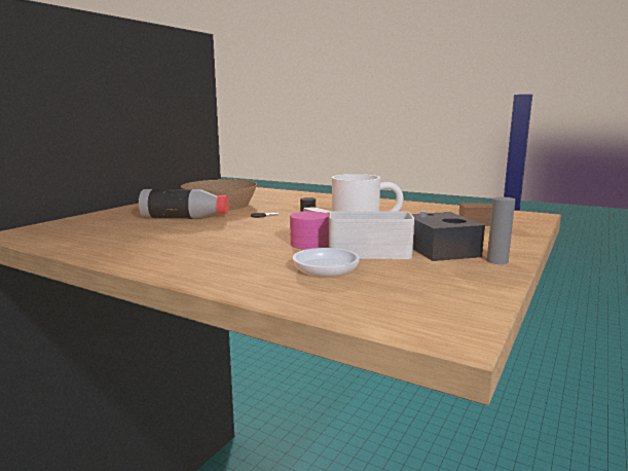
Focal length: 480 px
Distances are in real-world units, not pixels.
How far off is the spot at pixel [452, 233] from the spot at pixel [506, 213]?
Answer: 61 mm
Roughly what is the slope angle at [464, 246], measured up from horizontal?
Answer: 90 degrees
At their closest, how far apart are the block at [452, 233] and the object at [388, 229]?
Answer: 7 mm
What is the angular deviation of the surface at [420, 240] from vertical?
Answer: 0 degrees
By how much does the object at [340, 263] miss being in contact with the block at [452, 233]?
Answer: 90 mm
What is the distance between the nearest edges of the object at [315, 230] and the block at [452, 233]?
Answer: 98 mm
